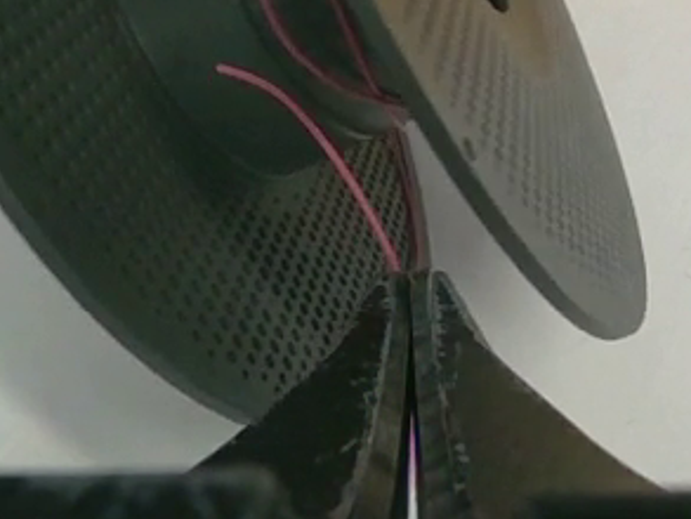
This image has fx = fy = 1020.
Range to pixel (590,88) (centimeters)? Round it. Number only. 27
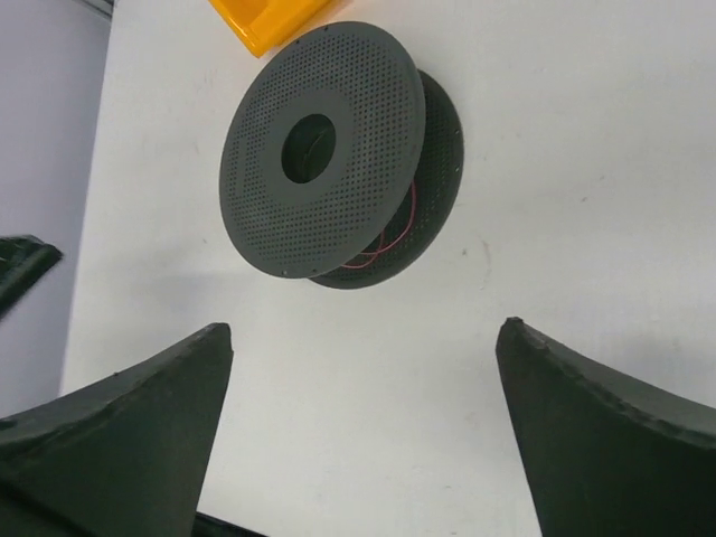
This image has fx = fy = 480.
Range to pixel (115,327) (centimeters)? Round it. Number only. 60
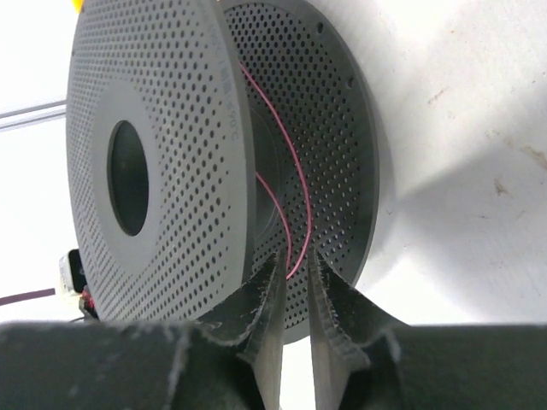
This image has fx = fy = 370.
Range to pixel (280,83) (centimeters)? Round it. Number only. 19
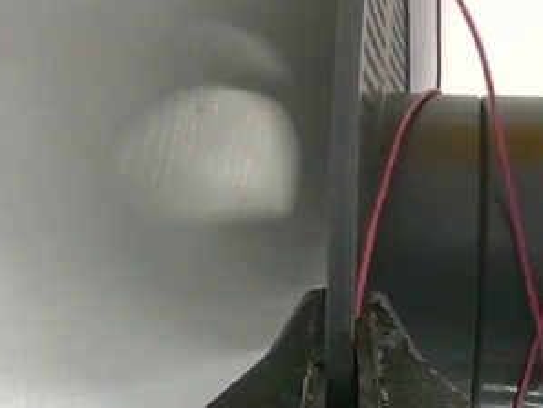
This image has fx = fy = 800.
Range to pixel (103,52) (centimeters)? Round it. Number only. 17
